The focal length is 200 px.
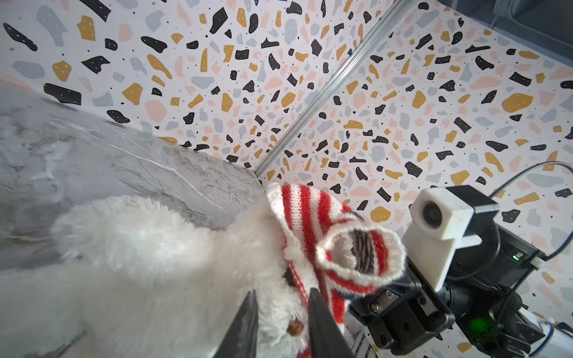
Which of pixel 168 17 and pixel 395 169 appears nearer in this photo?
pixel 168 17

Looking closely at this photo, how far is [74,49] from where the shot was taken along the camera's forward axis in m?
0.41

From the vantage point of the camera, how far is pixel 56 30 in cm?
37.8

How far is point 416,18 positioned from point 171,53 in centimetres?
86.8

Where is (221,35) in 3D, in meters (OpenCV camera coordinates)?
(-0.162, -0.376, 0.528)

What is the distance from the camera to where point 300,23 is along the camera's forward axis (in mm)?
617

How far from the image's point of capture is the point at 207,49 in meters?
0.53

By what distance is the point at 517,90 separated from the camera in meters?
0.61

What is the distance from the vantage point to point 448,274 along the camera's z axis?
220 millimetres

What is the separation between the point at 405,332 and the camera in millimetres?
179

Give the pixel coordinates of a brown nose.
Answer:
[295,327]

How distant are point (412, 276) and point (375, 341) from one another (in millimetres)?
70

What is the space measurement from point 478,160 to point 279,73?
692 millimetres

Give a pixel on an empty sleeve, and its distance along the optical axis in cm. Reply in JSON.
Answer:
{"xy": [360, 254], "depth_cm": 11.9}

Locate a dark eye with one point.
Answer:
(289, 276)

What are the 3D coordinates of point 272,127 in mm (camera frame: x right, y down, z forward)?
(-43, -241, 856)

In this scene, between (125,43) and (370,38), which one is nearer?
(125,43)

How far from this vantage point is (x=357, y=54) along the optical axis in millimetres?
804

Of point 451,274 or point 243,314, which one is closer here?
point 243,314

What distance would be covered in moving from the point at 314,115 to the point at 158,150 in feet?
2.07
